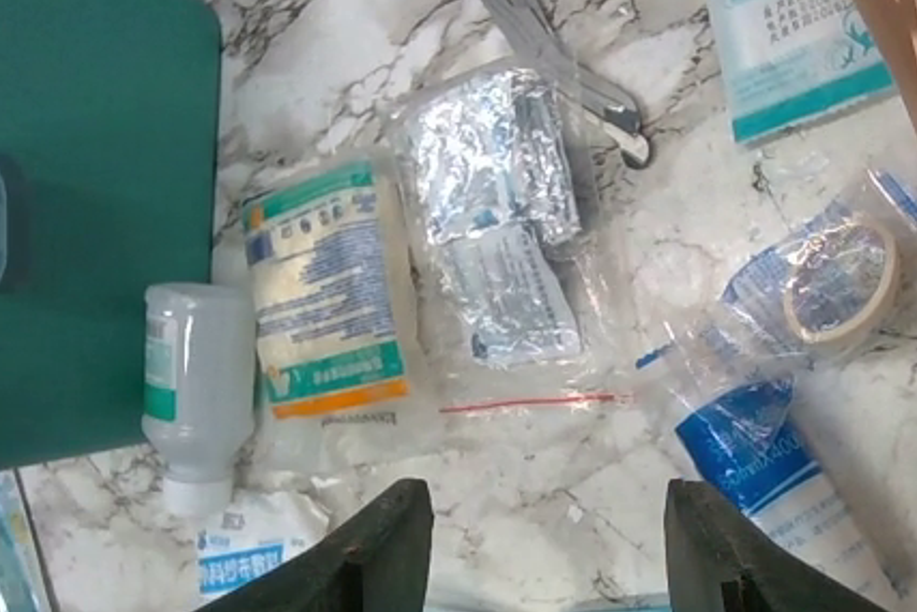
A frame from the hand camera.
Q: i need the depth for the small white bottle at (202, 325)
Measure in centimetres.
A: Approx. 34.7 cm
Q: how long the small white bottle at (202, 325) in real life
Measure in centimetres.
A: Approx. 10.2 cm
